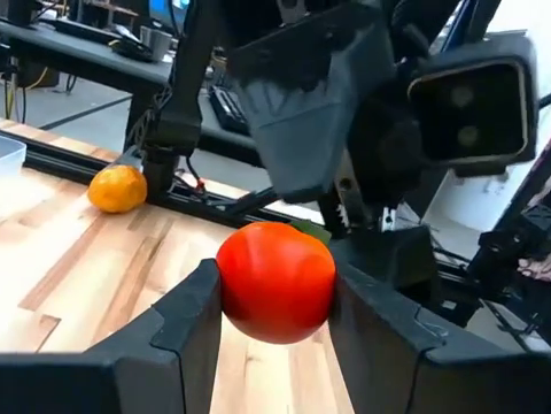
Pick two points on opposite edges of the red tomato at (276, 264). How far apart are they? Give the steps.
Real size ≈ 3.1 cm
Edges: (276, 222), (276, 343)
Size in pixels = 343 - 222 = 121 px
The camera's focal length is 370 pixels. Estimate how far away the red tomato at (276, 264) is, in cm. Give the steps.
Distance = focal length · real size / size in pixels = 370 · 3.1 / 121 = 9.5 cm
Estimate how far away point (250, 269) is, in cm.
9.2
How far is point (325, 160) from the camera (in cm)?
9.6
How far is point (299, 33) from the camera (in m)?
0.132
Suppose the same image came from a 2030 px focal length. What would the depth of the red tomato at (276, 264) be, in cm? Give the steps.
Distance = focal length · real size / size in pixels = 2030 · 3.1 / 121 = 52.0 cm
